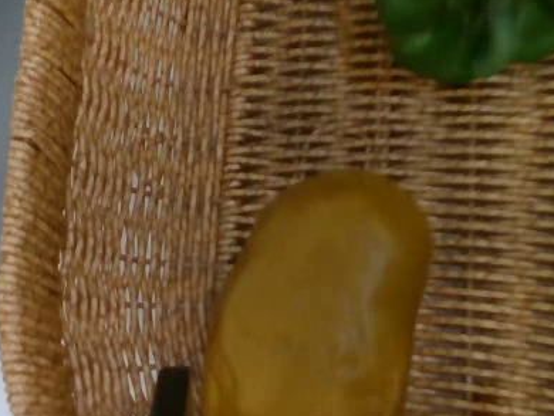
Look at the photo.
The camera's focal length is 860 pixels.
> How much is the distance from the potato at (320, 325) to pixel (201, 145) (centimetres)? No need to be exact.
9 centimeters
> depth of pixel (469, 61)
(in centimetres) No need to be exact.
27 centimeters
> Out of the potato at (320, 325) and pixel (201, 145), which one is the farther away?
pixel (201, 145)
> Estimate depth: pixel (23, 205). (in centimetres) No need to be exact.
24 centimeters
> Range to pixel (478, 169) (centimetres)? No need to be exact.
28 centimeters
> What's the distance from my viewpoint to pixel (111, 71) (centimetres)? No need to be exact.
28 centimeters
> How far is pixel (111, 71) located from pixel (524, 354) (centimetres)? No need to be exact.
16 centimeters
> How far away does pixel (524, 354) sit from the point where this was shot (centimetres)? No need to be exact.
27 centimeters
